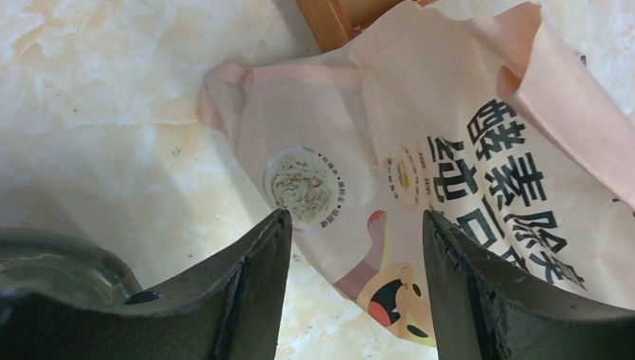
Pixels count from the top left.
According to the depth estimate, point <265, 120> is 24.4 cm from the camera.
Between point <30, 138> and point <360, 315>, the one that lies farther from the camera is point <360, 315>.
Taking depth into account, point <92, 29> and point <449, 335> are 25.8 cm apart.
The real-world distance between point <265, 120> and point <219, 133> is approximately 5.1 cm.
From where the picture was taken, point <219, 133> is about 28.1 cm away.
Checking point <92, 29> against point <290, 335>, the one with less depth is point <92, 29>.
